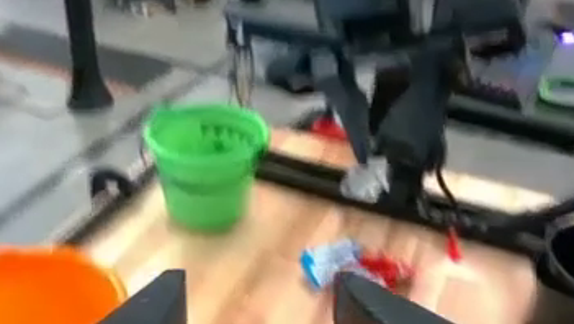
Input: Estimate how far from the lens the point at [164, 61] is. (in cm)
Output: ~353 cm
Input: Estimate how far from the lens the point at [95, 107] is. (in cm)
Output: ~285 cm
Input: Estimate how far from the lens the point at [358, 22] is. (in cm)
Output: ~41 cm
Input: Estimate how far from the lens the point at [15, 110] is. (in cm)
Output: ~274 cm
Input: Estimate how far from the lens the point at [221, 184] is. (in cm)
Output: ~67 cm
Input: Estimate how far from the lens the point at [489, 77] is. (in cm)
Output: ~108 cm
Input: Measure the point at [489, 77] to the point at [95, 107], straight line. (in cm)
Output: ~229 cm
